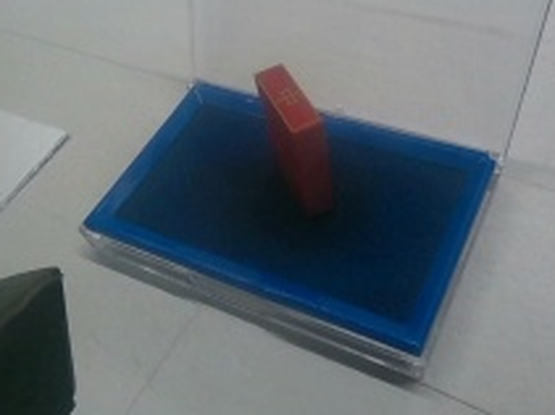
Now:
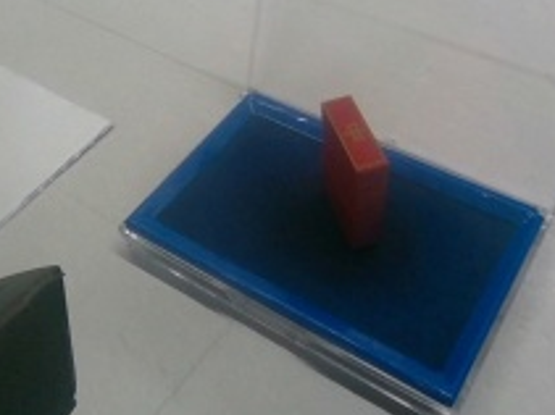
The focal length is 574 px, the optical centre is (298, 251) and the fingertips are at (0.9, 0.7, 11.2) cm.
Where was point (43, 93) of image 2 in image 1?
out of view
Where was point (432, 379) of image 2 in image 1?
[398, 331]
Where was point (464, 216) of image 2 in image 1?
[415, 171]
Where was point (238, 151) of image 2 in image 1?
[189, 140]
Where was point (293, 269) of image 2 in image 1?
[252, 245]
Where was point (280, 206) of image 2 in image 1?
[234, 186]
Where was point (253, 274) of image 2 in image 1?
[215, 256]
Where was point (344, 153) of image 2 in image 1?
[280, 118]
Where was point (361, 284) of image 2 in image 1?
[321, 250]
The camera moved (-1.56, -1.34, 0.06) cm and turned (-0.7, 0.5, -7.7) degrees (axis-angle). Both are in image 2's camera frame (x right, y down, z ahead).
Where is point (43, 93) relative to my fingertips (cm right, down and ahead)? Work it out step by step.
Match in image 1: out of view, so can't triangulate
Depth by eye ~ 28.1 cm
Right of the camera = (x - centre x) * depth / focal length = (43 - 298) * 28.1 / 574 = -12.5 cm
Down from the camera = (y - centre y) * depth / focal length = (93 - 251) * 28.1 / 574 = -7.7 cm
From the fingertips = (right, down, depth) - fingertips = (-12.5, -7.7, 28.1) - (0.9, 0.7, 11.2) = (-13.4, -8.4, 16.9) cm
Between the fingers? no
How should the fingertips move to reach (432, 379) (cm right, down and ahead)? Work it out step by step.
Match in image 1: (398, 331)
Lens distortion: small
Without the rotation = (398, 331) rotated by (0.7, -0.5, 7.7) degrees = (382, 336)
Shift in x = 382 - 432 = -50 px
Pixels from centre = 382 - 298 = 84 px
Depth = (focal length * move right - pixels from centre * move ahead) / shift = (574 * (-1.56) - 84 * 0.06) / (-50) = (-895.44 - 5.04) / (-50) = -900.48 / (-50) = 18.0 cm
Right of the camera = (x - centre x) * depth / focal length = (432 - 298) * 18.0 / 574 = 4.2 cm
Down from the camera = (y - centre y) * depth / focal length = (379 - 251) * 18.0 / 574 = 4.0 cm
From the fingertips = (right, down, depth) - fingertips = (4.2, 4.0, 18.0) - (0.9, 0.7, 11.2) = (3.3, 3.3, 6.8) cm
Between the fingers? no
